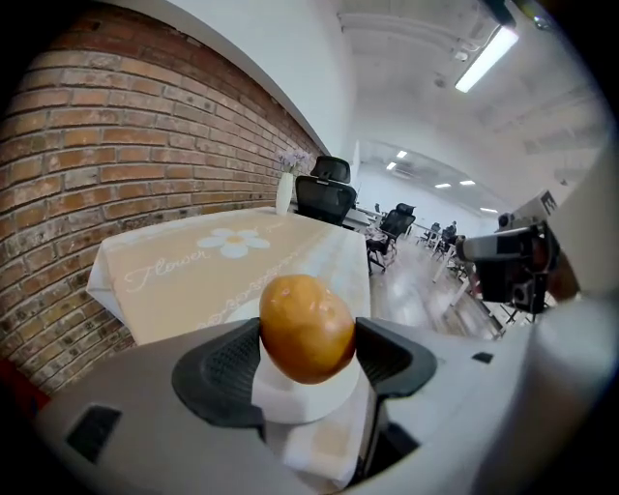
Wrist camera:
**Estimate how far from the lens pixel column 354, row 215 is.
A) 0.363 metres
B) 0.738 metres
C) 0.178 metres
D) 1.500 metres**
D

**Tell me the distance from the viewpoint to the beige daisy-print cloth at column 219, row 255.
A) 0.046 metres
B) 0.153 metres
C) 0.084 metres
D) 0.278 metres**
D

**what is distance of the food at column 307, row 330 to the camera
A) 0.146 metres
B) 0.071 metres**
B

